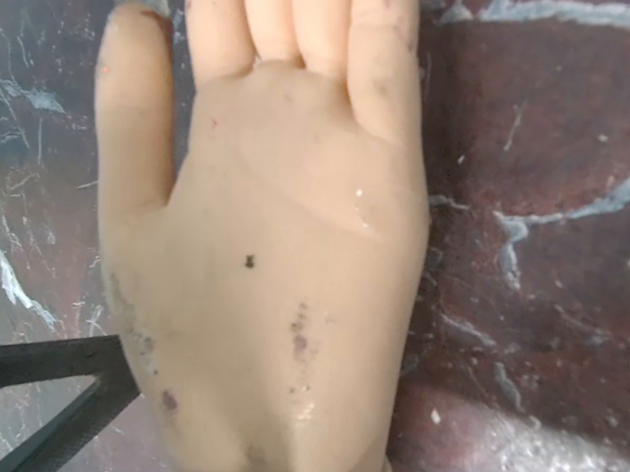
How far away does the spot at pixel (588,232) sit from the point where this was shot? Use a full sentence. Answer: From the viewpoint of this photo, the spot at pixel (588,232) is 10.0 cm away.
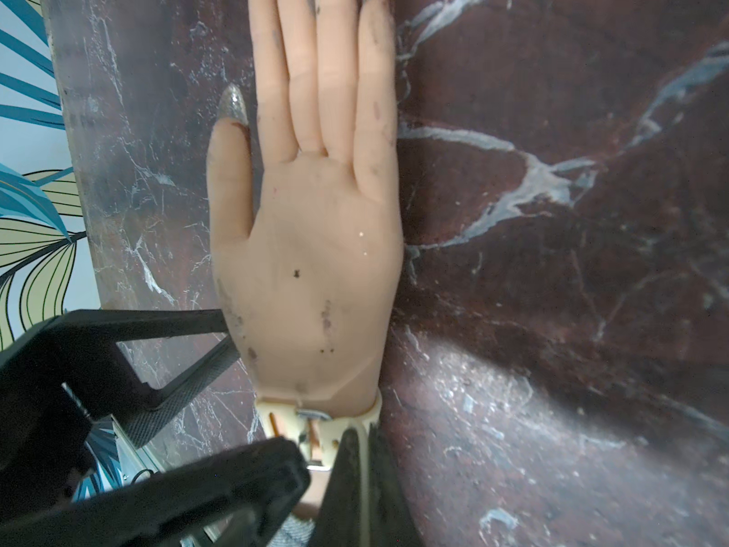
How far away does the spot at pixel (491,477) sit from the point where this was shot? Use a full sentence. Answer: From the viewpoint of this photo, the spot at pixel (491,477) is 12.1 cm away.
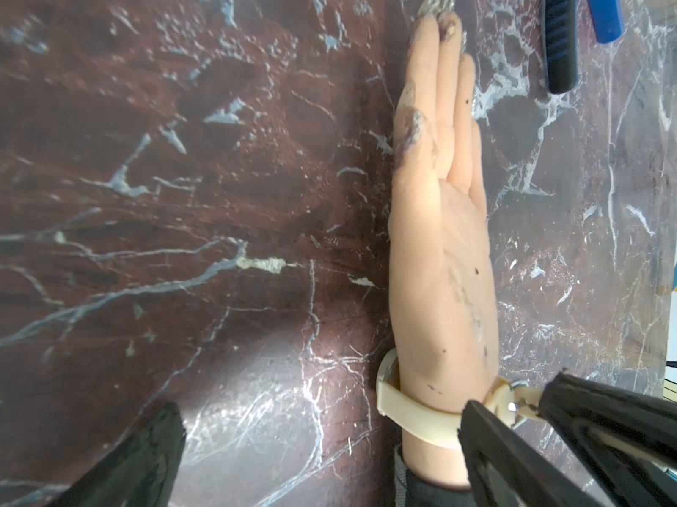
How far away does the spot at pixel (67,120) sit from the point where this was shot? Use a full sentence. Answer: From the viewpoint of this photo, the spot at pixel (67,120) is 8.1 cm away.
